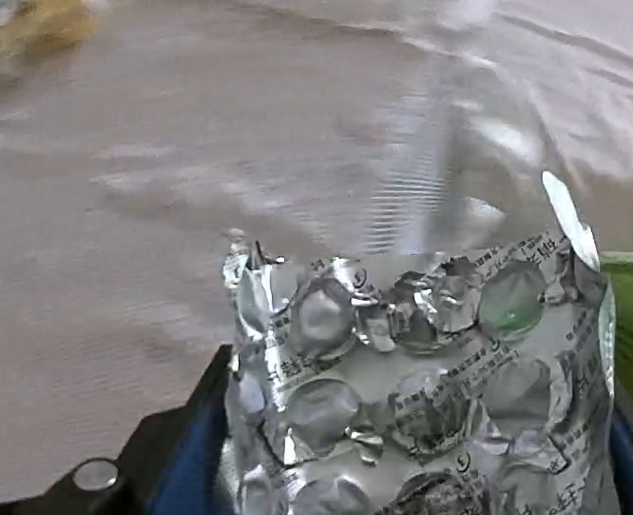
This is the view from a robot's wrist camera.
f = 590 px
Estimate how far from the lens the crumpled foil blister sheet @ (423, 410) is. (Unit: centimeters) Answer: The camera is 11 cm from the crumpled foil blister sheet @ (423, 410).
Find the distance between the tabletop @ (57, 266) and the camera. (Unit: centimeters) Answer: 22 cm from the camera.
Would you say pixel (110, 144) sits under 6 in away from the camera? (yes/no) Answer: No.
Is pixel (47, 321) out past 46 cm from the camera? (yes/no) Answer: No.
